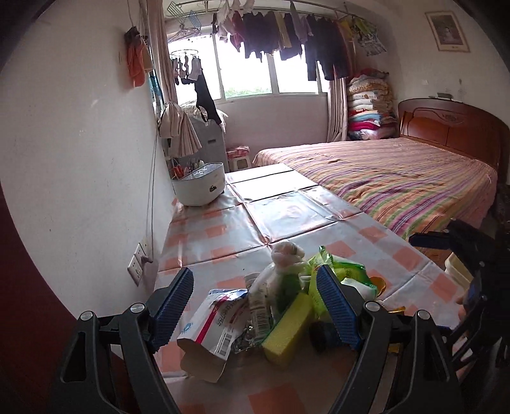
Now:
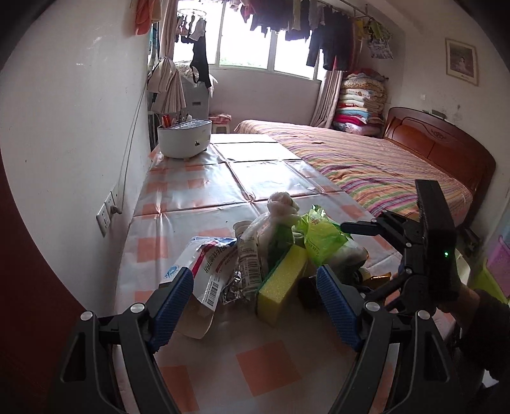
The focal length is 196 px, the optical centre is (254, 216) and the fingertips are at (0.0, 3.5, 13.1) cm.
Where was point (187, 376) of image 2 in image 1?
[203, 413]
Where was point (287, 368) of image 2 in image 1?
[295, 406]
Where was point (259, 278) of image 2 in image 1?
[268, 328]
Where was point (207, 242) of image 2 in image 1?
[219, 298]
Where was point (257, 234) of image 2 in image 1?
[266, 285]
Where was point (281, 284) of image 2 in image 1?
[289, 330]
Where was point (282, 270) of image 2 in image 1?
[289, 317]
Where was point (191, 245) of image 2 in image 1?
[207, 300]
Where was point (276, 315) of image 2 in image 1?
[285, 358]
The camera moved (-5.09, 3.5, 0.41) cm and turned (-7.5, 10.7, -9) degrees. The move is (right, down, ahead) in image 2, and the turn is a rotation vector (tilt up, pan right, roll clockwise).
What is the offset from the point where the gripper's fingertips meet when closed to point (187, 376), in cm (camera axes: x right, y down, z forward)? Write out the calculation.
Same point in image 1: (203, 413)
Lens distortion: too large to triangulate
Estimated depth ≈ 14.2 cm
Right of the camera ≈ -6.9 cm
Down from the camera ≈ 16.6 cm
From the fingertips = (right, down, depth) − fingertips = (-6.9, 16.6, 14.2) − (0.0, 3.5, 13.1) = (-6.9, 13.1, 1.1) cm
Between the fingers? no
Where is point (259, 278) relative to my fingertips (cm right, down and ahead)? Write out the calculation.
Same point in image 1: (268, 328)
Lens distortion: large, but it mostly cancels out here
Corrected for the turn = (268, 328) rotated by (7.5, -10.7, 9) degrees = (217, 295)
Disparity in x = 217 − 259 = -42 px
Pixels from centre = 217 − 254 = -37 px
Depth = (focal length × move right − pixels from centre × move ahead) / disparity = (196 × (-5.09) − (-37) × 0.41) / (-42) = (-997.64 − (-15.17)) / (-42) = -982.47 / (-42) = 23.4 cm
Right of the camera ≈ 0.6 cm
Down from the camera ≈ 7.7 cm
From the fingertips = (right, down, depth) − fingertips = (0.6, 7.7, 23.4) − (0.0, 3.5, 13.1) = (0.6, 4.2, 10.3) cm
Between the fingers? no
